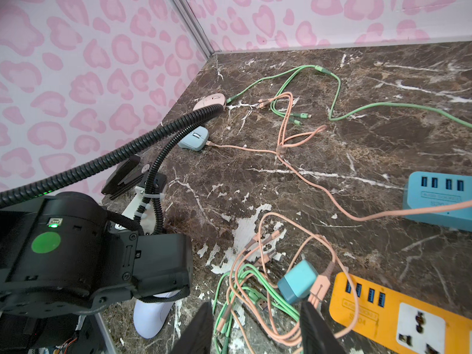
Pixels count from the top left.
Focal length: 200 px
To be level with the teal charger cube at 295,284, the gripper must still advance 95 millimetres.
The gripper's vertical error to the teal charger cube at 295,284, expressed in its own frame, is 123 millimetres down.
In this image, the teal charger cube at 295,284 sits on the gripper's right.
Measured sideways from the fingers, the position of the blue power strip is 205 millimetres to the right.
